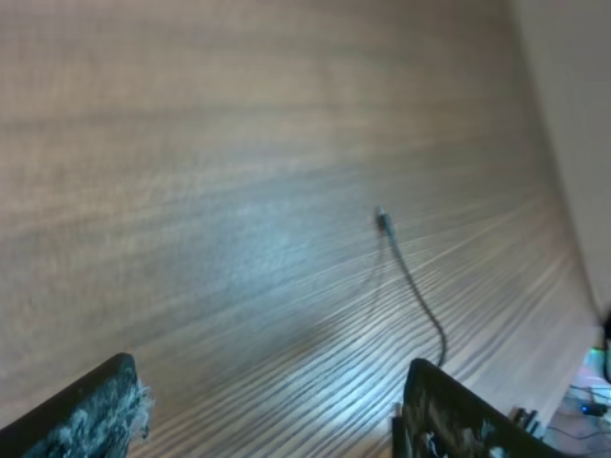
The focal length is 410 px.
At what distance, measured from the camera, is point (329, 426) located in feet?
1.032

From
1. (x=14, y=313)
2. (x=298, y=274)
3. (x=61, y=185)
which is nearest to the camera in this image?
(x=14, y=313)

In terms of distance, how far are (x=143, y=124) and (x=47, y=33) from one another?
7.0cm

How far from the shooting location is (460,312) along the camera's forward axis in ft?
1.535

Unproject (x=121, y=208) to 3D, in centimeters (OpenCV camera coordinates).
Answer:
(-10.9, -1.2, 23.6)

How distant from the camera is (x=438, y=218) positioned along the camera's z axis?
47.0 cm

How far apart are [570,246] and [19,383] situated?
0.827 m

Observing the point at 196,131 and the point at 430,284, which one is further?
the point at 430,284

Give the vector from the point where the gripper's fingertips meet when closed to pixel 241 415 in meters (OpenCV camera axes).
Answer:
(-0.035, 0.088, 0.171)

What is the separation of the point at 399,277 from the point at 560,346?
0.402 metres

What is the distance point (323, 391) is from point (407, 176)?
9.39 inches

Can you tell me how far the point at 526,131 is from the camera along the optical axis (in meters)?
0.699

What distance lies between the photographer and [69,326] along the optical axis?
207 millimetres

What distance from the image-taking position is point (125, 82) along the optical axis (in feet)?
0.821

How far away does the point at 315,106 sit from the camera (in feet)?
1.194

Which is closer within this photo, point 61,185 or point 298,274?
point 61,185

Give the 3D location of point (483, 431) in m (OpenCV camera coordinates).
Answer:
(0.027, 0.031, 0.065)

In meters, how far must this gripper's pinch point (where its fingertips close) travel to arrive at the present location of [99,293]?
0.164

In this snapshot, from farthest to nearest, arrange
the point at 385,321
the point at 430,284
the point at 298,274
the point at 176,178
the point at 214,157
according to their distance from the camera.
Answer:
1. the point at 430,284
2. the point at 385,321
3. the point at 298,274
4. the point at 214,157
5. the point at 176,178

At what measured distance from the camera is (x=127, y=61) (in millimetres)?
254

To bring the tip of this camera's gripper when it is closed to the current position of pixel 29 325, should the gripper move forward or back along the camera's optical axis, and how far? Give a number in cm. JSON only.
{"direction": "forward", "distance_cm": 10.1}

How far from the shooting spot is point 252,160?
0.308 m

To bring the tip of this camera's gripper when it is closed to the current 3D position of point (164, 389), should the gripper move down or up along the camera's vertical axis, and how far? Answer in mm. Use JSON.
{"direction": "down", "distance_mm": 60}

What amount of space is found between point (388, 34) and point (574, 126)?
18.61 inches

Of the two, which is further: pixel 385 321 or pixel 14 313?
pixel 385 321

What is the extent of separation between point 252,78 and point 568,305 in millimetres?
645

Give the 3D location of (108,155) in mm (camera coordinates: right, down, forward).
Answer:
(-116, -43, 236)
